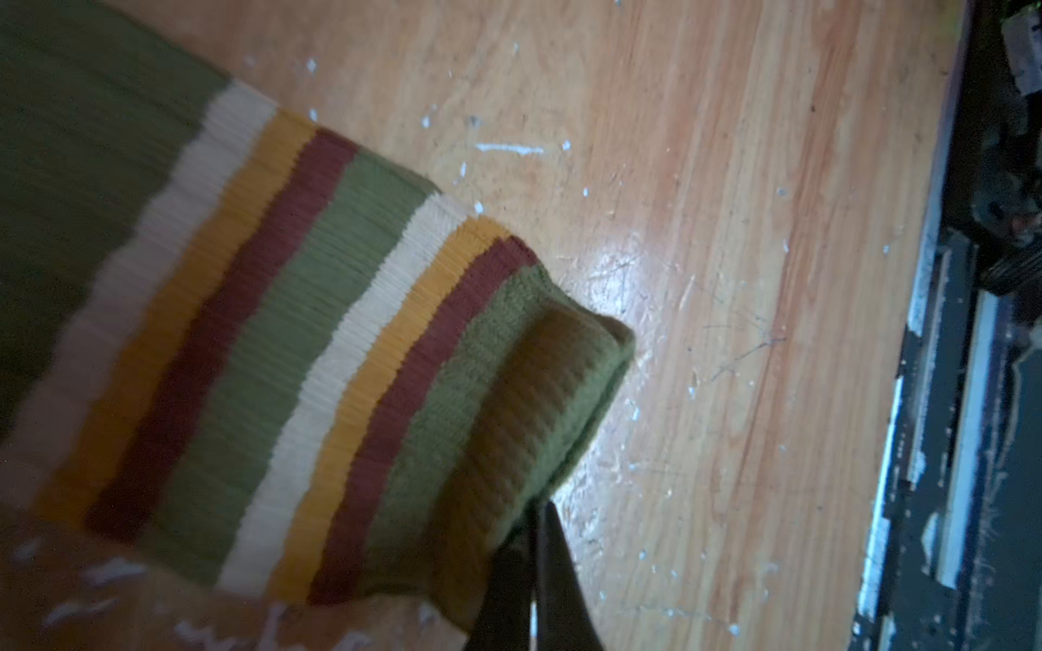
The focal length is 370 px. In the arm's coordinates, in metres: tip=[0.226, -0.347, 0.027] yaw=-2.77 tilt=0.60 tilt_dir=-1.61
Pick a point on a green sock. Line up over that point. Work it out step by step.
Green sock: at (338, 338)
Spot straight below the gripper: (517, 507)
Gap right in the picture ≈ -0.046 m
Gap up in the picture ≈ 0.046 m
Picture right, in the arm's axes = (cos(yaw), sin(yaw)) = (cos(-2.77), sin(-2.77)) = (-0.932, -0.363)
Picture up, in the arm's axes = (-sin(yaw), cos(yaw)) = (0.363, -0.932)
Move = gap right × picture right + gap up × picture up = -0.046 × (-0.932, -0.363) + 0.046 × (0.363, -0.932) = (0.060, -0.026) m
Goal = tip + move = (0.226, -0.347) + (0.060, -0.026) = (0.286, -0.373) m
Distance to move = √(0.060² + (-0.026)²) = 0.065 m
Lined up to begin with (within 0.02 m)? 0.065 ≥ 0.02, so no
